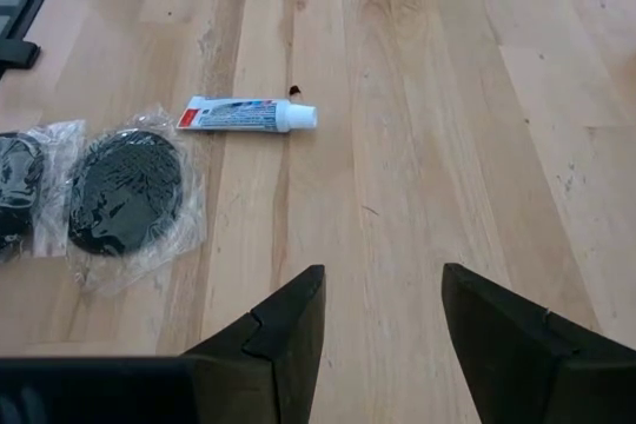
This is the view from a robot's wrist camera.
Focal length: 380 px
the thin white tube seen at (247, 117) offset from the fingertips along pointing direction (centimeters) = 18.7
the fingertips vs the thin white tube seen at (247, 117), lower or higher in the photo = lower
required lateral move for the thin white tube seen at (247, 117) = left
